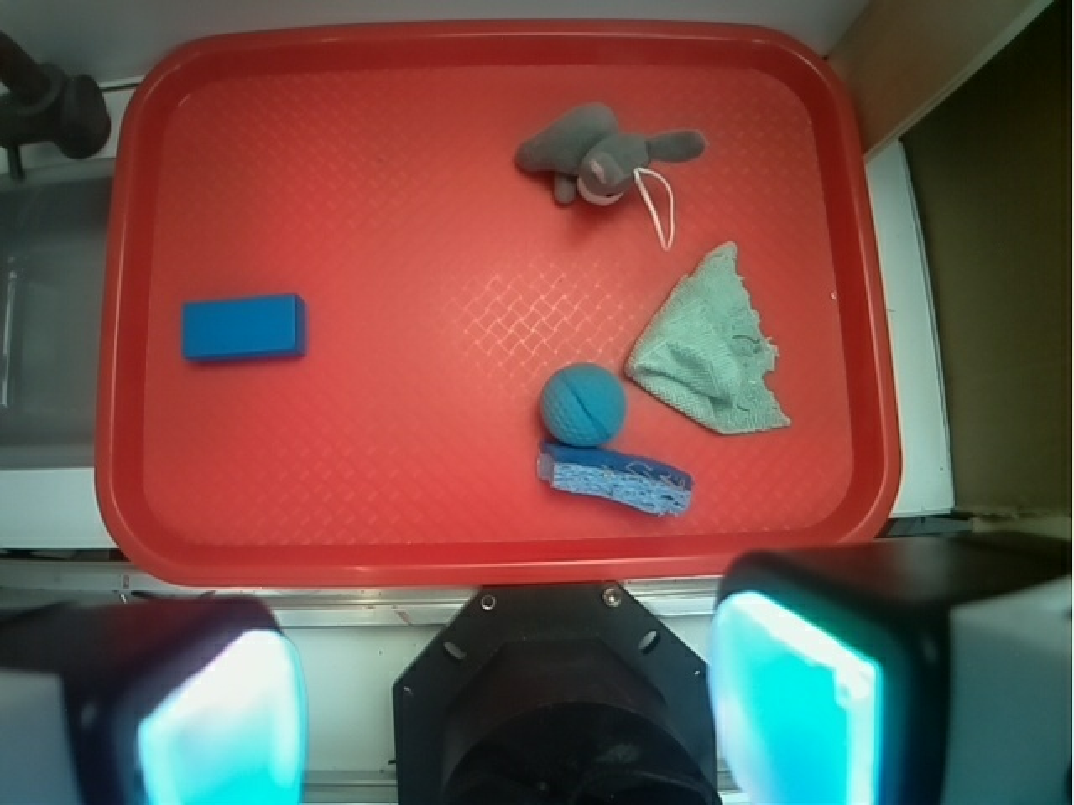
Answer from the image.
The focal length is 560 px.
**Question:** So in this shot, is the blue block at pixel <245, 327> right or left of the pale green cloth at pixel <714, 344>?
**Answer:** left

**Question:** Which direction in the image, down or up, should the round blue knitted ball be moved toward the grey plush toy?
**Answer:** up

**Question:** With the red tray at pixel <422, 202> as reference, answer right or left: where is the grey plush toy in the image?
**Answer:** right

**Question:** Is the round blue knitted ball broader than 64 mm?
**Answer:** no

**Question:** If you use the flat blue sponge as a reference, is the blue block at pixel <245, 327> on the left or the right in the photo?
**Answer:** left

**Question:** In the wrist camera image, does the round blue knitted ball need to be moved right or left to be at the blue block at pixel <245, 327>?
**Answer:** left

